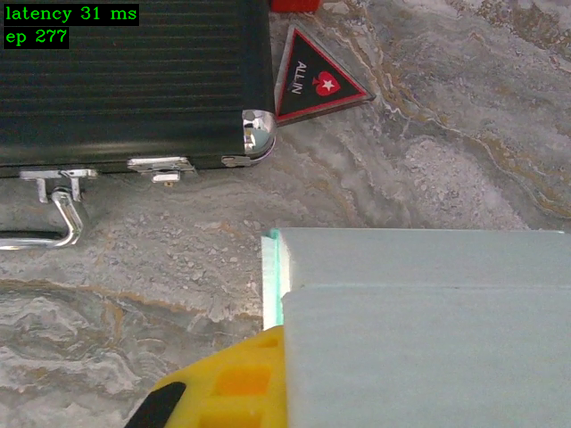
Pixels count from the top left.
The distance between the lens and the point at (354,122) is 21.8 cm.
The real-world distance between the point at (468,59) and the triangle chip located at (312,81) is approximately 11.0 cm.
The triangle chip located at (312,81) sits 20.9 cm from the camera.
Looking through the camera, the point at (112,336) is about 19.4 cm away.
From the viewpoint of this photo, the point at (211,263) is 20.3 cm away.
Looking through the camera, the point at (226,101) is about 14.2 cm away.
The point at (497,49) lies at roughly 23.3 cm from the camera.
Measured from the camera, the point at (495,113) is 23.0 cm away.
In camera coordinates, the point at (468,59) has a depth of 23.0 cm.
